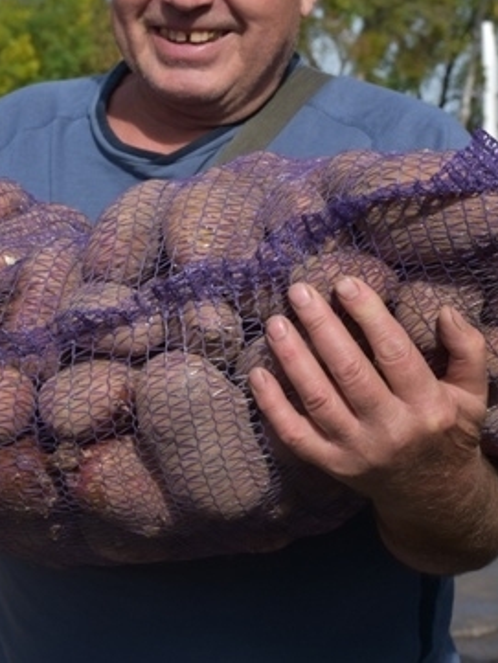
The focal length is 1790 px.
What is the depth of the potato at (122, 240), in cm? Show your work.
Edges: (147, 179), (126, 285)
Actual size ≈ 13.0 cm
Apparent size = √((147 - 126)² + (285 - 179)²) = 108 px
Distance = focal length · actual size / apparent size = 1790 · 13.0 / 108 = 215.5 cm
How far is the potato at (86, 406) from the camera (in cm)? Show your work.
Edges: (37, 401), (132, 401)
Actual size ≈ 10.8 cm
Apparent size = 132 - 37 = 95 px
Distance = focal length · actual size / apparent size = 1790 · 10.8 / 95 = 203.5 cm
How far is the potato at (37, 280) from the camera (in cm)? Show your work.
Edges: (75, 242), (7, 330)
Actual size ≈ 13.4 cm
Apparent size = √((75 - 7)² + (330 - 242)²) = 111 px
Distance = focal length · actual size / apparent size = 1790 · 13.4 / 111 = 216.1 cm
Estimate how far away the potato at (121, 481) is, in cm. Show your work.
Edges: (98, 443), (155, 537)
Actual size ≈ 12.6 cm
Apparent size = √((155 - 98)² + (537 - 443)²) = 110 px
Distance = focal length · actual size / apparent size = 1790 · 12.6 / 110 = 205.0 cm
